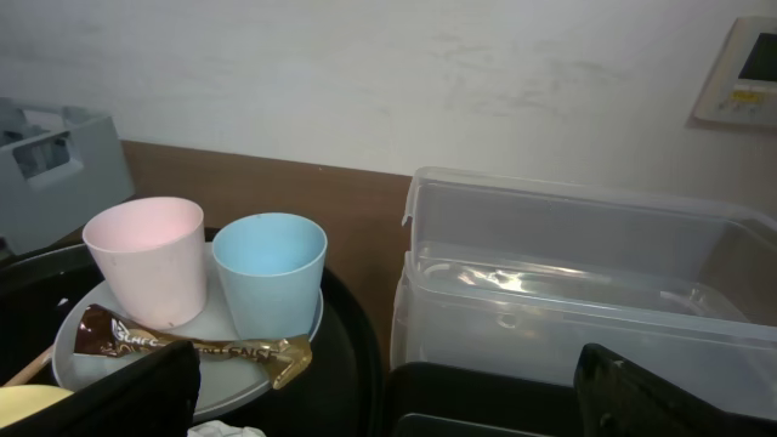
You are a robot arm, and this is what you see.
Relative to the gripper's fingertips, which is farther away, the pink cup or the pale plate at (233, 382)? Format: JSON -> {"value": "pink cup"}
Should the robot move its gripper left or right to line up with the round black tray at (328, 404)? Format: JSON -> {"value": "left"}
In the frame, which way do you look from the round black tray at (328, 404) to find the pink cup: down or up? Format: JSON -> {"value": "up"}
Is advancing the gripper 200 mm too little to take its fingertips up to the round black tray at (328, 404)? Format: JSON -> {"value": false}
